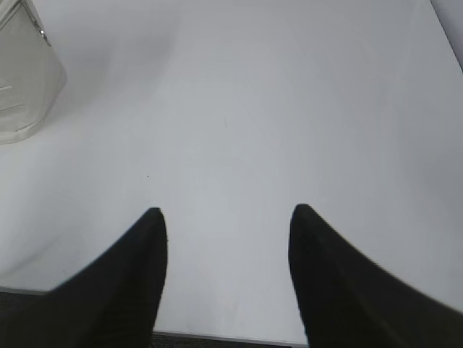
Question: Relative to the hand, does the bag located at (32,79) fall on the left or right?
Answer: Left.

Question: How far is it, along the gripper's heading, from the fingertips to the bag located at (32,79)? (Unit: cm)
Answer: Approx. 28.6 cm.

